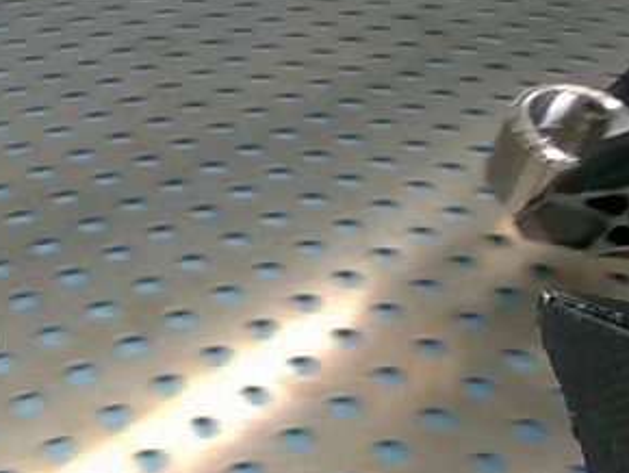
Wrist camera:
what depth is point (107, 285) at 25.8 cm
Estimate the camera's range to point (322, 406). 23.5 cm
point (252, 304) or point (356, 172) nearer to camera point (252, 304)
If you measured straight from point (322, 406) to point (534, 111) with a ruler, what would you get? 10.9 cm
